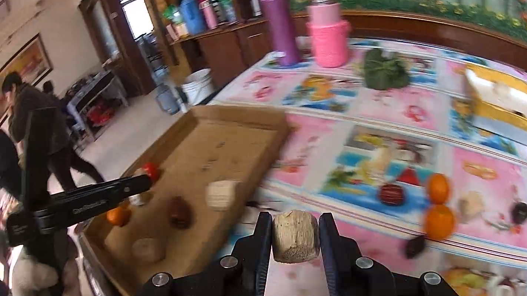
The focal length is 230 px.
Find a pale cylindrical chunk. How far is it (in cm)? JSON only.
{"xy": [295, 237], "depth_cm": 10.6}
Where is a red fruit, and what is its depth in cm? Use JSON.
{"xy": [391, 194], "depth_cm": 21.0}
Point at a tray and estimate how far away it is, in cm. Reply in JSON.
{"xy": [222, 141], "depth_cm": 34.6}
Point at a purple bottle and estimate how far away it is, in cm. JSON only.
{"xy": [279, 21], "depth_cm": 45.1}
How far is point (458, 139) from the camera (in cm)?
25.6
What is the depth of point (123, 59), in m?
2.61
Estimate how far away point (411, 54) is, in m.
0.45
